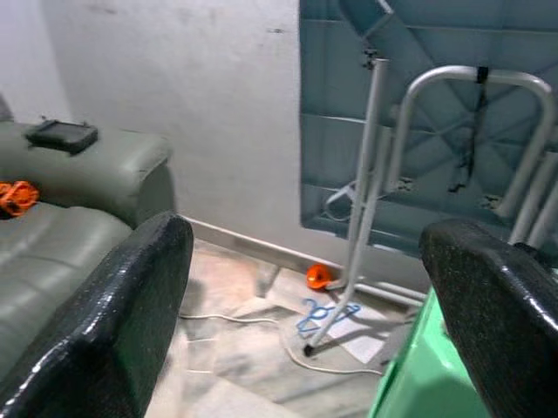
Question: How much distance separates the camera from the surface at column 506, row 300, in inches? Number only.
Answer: 2.6

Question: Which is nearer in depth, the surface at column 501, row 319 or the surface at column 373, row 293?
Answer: surface at column 501, row 319

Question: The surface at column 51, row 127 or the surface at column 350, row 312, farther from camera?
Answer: surface at column 350, row 312

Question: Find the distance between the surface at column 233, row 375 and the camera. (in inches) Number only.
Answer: 40.5

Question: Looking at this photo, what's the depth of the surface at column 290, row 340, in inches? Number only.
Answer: 44.6

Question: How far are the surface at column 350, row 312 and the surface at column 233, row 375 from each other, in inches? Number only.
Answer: 17.5

